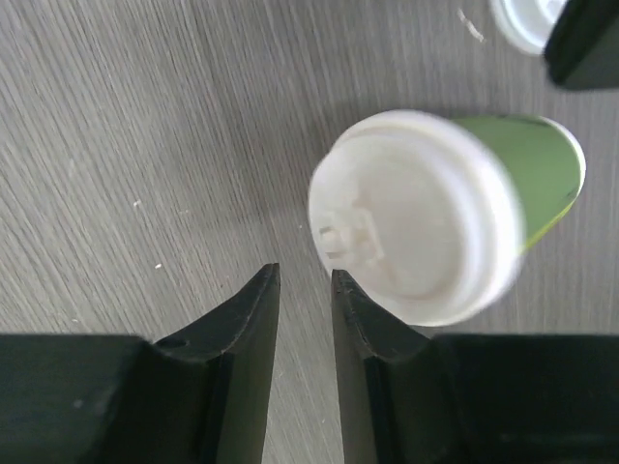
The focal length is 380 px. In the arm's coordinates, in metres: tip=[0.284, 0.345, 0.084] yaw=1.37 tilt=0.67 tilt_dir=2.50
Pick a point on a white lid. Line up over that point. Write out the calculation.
White lid: pixel (416, 213)
Spot straight below the gripper: (267, 233)
Error right in the picture ~ 0.033 m
Error up in the picture ~ 0.029 m
Picture right, in the arm's axes = (cos(yaw), sin(yaw)) = (cos(1.37), sin(1.37)) = (0.199, 0.980)
Picture up, in the arm's axes = (-sin(yaw), cos(yaw)) = (-0.980, 0.199)
Move = error right * picture right + error up * picture up = 0.033 * (0.199, 0.980) + 0.029 * (-0.980, 0.199) = (-0.022, 0.038) m
New position = tip + move = (0.284, 0.345) + (-0.022, 0.038) = (0.262, 0.383) m
Length of the move = sqrt((-0.022)**2 + 0.038**2) = 0.044 m
Lined up before the move (within 0.02 m)? 0.044 >= 0.02, so no
